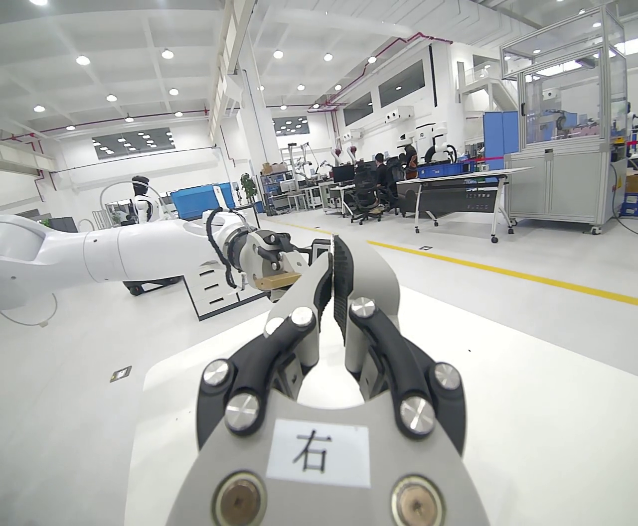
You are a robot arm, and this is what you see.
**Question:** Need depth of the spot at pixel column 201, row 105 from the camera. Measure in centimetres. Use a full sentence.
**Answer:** In this image, the depth of the spot at pixel column 201, row 105 is roughly 619.2 centimetres.

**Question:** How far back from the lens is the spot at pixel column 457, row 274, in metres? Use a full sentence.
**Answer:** Along the camera's viewing axis, the spot at pixel column 457, row 274 is 2.029 metres out.

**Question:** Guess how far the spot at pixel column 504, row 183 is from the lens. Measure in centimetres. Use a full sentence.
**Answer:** The camera is separated from the spot at pixel column 504, row 183 by 241.7 centimetres.

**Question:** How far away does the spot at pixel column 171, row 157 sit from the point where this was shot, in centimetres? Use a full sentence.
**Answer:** The distance from the camera to the spot at pixel column 171, row 157 is 604.2 centimetres.

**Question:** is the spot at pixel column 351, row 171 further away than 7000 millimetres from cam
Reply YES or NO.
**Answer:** NO.

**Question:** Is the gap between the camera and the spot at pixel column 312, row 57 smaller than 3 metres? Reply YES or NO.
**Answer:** NO.

